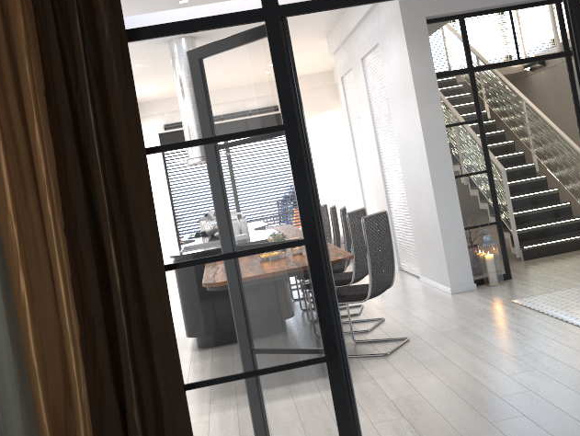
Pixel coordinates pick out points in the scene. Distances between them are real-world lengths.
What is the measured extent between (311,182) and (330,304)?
545 millimetres

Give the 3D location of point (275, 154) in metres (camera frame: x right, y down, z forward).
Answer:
(-0.06, -0.28, 3.59)

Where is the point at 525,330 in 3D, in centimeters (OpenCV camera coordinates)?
(170, 81, 595)

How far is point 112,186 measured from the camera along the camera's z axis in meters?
3.22

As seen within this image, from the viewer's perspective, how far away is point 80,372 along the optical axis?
3.24 metres

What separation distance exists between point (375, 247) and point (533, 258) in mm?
3809

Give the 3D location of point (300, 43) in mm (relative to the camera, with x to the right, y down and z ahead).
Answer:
(152, -2620, 12117)

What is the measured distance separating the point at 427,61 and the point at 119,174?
17.3 ft

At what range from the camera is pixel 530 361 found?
514 centimetres

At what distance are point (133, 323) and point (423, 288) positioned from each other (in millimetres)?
5750

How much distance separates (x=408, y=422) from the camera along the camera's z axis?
440cm

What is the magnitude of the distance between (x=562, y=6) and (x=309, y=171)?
5636mm

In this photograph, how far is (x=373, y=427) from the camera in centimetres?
443

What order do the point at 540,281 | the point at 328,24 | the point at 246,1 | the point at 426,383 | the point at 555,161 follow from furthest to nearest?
1. the point at 328,24
2. the point at 555,161
3. the point at 540,281
4. the point at 426,383
5. the point at 246,1

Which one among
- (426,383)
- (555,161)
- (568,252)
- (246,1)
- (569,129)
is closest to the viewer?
(246,1)

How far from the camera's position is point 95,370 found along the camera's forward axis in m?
3.24

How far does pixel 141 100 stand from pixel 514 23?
5636mm

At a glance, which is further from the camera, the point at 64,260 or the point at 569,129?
the point at 569,129

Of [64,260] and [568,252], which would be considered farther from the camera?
[568,252]

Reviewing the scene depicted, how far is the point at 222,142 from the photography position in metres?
3.57

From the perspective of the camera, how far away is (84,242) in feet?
10.5

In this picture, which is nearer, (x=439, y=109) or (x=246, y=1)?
(x=246, y=1)

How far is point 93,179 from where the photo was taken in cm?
325
